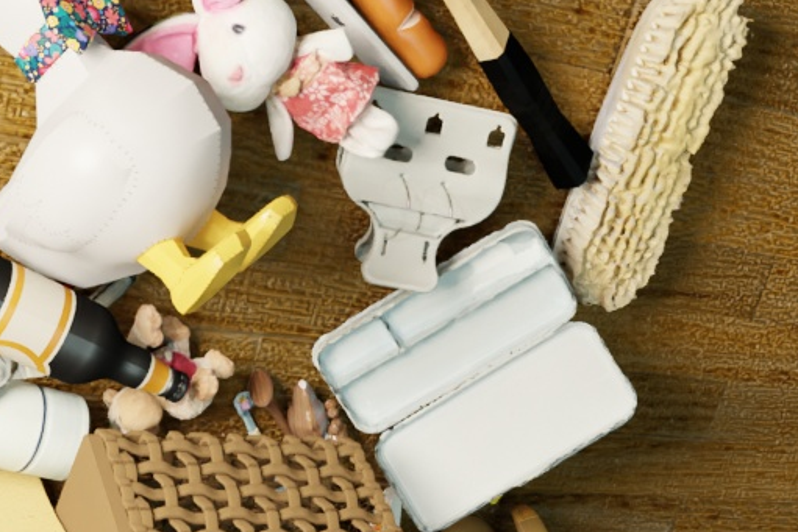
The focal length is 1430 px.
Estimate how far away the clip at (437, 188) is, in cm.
107.0
